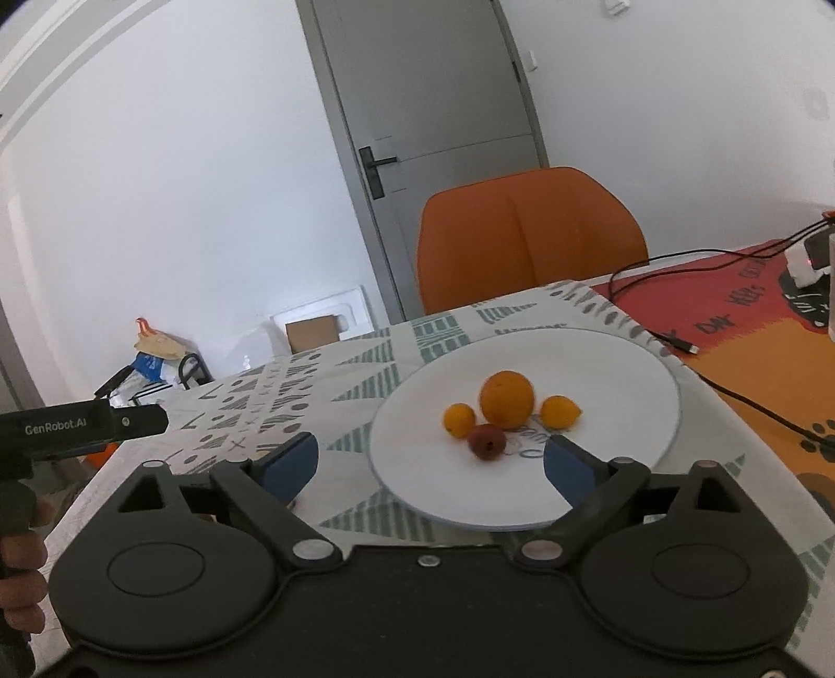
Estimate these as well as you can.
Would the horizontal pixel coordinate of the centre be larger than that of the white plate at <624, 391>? no
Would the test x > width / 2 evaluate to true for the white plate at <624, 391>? yes
